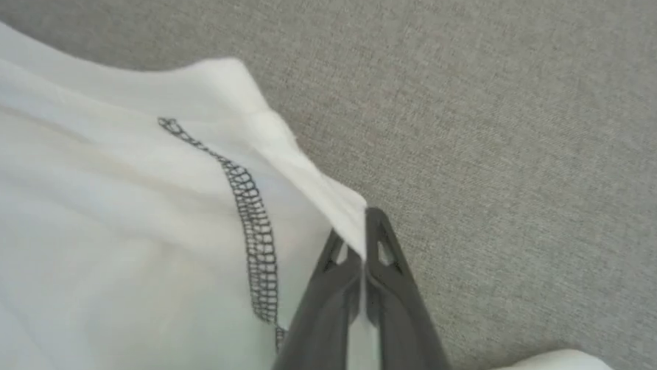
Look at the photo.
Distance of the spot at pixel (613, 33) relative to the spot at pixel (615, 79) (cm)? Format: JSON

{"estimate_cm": 2.4}

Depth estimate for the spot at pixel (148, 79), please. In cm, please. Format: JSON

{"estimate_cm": 12.9}

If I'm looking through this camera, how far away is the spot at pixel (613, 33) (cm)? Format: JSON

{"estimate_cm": 16.1}

